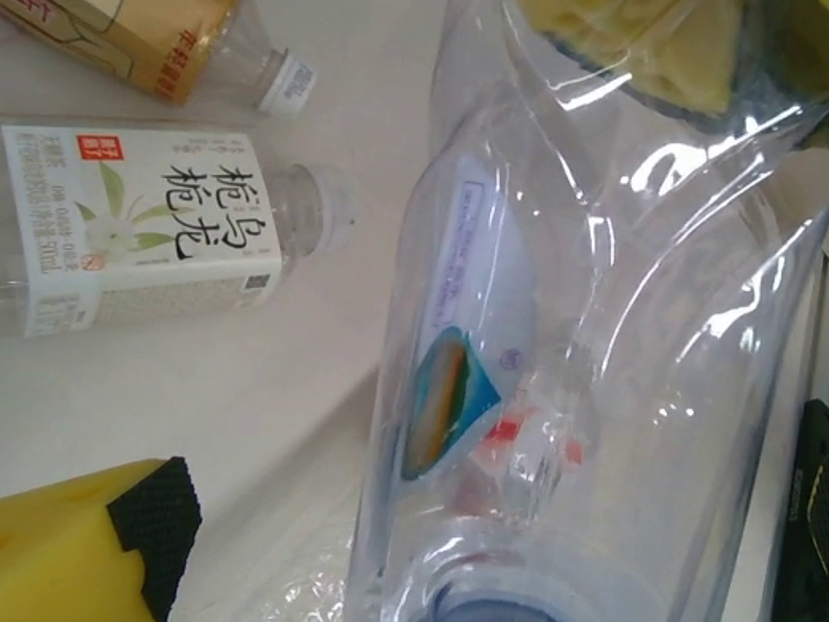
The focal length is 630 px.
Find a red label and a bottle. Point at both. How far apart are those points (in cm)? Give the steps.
Red label: pixel (94, 147), depth: about 21.1 cm
Bottle: pixel (112, 225), depth: about 20.4 cm
Gap across the image: about 2.9 cm
Depth gap = 21.1 - 20.4 = 0.7 cm
Distance = sqrt(gap across the image^2 + depth gap^2) = sqrt(2.9^2 + 0.7^2) = 3.0 cm
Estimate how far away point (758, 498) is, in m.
0.407
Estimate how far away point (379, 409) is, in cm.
27.6
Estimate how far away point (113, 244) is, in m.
0.202
